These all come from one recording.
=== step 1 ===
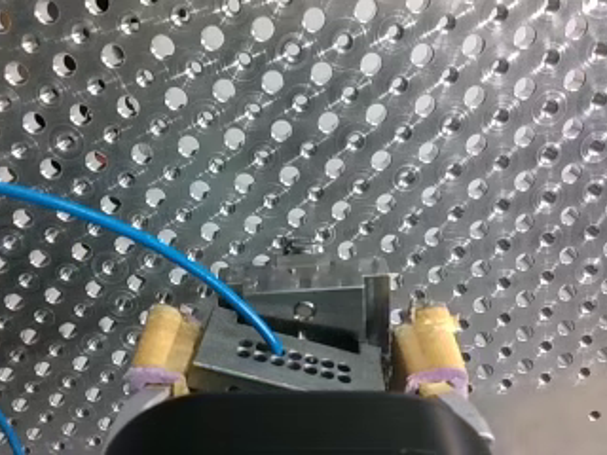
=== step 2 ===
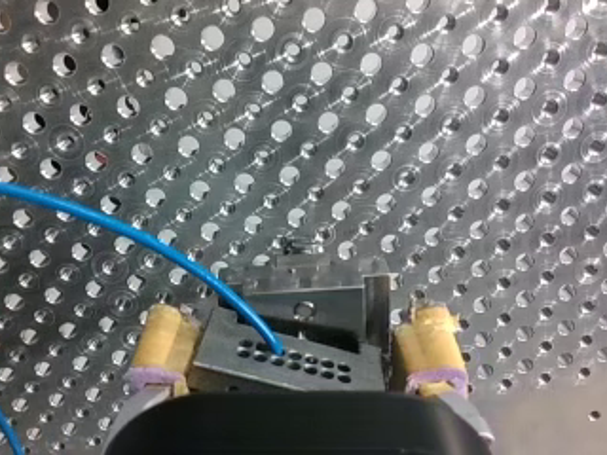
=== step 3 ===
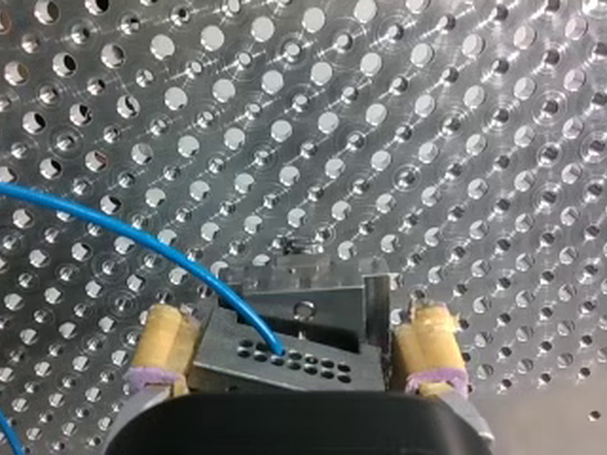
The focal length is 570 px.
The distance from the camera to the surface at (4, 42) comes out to 222 millimetres.
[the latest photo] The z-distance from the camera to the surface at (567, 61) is 234 millimetres.
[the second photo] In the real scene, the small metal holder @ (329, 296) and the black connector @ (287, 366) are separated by 20 millimetres, point to point.
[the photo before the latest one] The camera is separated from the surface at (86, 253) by 259 millimetres.
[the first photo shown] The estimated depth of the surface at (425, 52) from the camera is 231 millimetres.
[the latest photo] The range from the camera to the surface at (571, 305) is 277 millimetres.
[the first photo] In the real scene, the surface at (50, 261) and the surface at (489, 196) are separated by 200 millimetres, point to point.
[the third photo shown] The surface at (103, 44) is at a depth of 224 millimetres.
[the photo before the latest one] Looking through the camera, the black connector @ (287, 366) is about 123 millimetres away.
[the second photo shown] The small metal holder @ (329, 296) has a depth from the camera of 135 millimetres.
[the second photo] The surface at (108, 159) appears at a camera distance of 242 millimetres.
